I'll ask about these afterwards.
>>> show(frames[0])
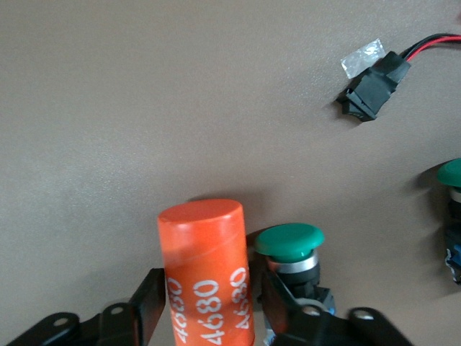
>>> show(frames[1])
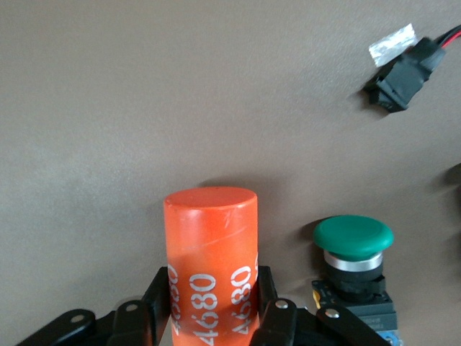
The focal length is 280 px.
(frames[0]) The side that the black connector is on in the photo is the right.
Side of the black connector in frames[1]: right.
